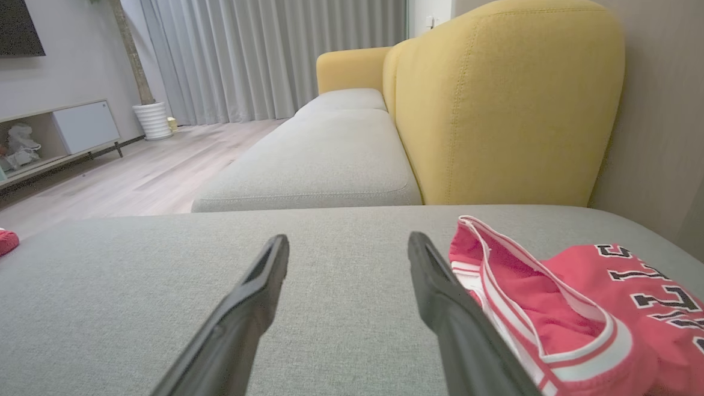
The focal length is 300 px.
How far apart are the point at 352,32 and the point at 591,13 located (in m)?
3.420

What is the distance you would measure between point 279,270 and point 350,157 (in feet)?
2.372

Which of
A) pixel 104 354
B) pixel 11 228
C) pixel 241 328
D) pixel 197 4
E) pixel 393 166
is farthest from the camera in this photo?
pixel 197 4

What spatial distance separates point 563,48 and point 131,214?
178.0 centimetres

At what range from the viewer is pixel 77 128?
218.3 centimetres

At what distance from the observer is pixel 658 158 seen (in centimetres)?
46.6

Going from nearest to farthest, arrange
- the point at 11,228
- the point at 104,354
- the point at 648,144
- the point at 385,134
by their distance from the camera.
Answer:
1. the point at 104,354
2. the point at 648,144
3. the point at 385,134
4. the point at 11,228

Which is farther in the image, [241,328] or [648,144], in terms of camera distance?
[648,144]

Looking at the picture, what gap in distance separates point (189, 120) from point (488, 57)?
4.285 meters

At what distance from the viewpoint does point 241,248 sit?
388 millimetres

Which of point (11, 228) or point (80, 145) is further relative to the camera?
point (80, 145)

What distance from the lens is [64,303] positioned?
31.0cm

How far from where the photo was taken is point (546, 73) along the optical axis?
49.5 centimetres

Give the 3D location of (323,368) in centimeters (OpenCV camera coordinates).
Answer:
(-2.3, 13.6, 22.6)

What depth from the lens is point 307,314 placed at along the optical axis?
27.4 centimetres

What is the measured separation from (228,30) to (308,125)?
310.5 centimetres

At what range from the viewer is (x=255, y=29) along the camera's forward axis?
3.499m

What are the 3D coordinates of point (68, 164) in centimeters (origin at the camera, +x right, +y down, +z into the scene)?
(-250.3, -29.9, 250.2)

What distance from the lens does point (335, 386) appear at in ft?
0.698

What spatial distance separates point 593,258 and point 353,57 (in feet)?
9.149

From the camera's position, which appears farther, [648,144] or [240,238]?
[648,144]

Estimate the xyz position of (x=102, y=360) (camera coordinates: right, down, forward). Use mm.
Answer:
(-224, 145, 242)

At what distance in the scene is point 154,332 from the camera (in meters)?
0.266
